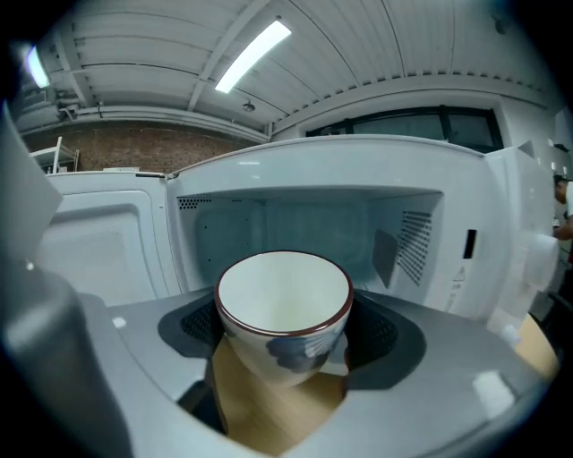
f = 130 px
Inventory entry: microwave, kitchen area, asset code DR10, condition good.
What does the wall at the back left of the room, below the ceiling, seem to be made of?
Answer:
It seems to be made of brick.
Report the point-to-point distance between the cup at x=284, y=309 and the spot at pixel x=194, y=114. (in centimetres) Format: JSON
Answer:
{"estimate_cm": 299.5}
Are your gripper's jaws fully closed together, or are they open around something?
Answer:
Open around a cup
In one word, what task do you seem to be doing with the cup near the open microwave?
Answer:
Loading
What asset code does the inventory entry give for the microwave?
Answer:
DR10
